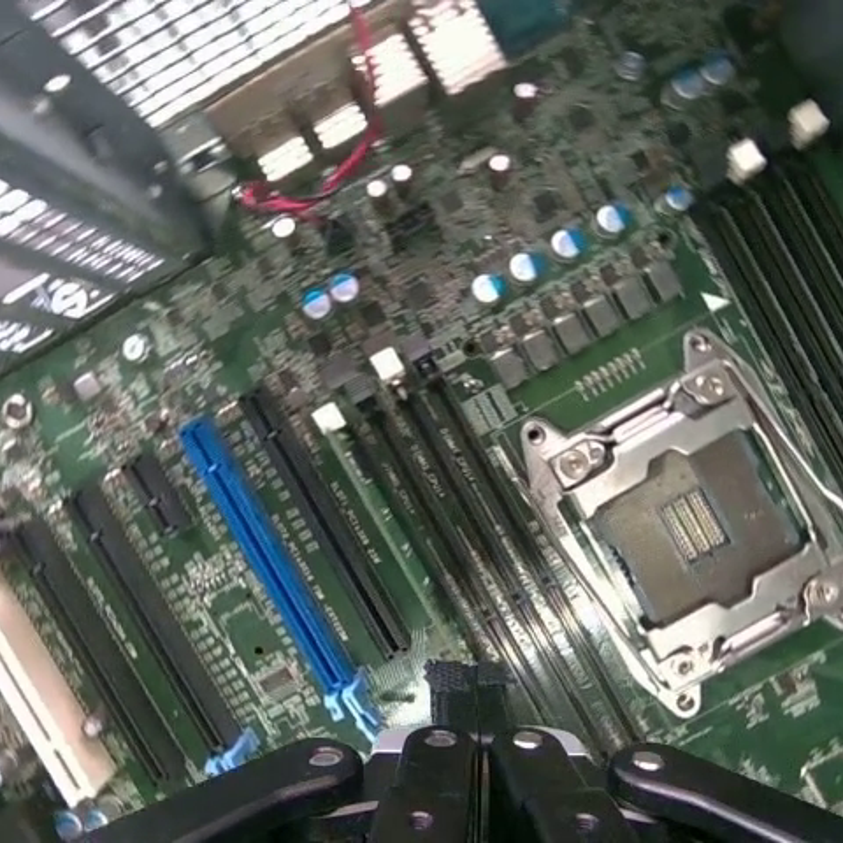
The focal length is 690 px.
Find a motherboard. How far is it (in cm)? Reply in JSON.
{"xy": [585, 408], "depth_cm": 21.0}
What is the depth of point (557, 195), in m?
0.207
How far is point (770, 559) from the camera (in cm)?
20.7
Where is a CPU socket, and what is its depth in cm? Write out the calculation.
Pixel: (694, 522)
Endpoints: (634, 402), (770, 644)
Apparent size = √((770 - 634)² + (644 - 402)²) = 278 px
Actual size ≈ 8.3 cm
Distance = focal length · actual size / apparent size = 690 · 8.3 / 278 = 20.6 cm
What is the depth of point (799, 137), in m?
0.191
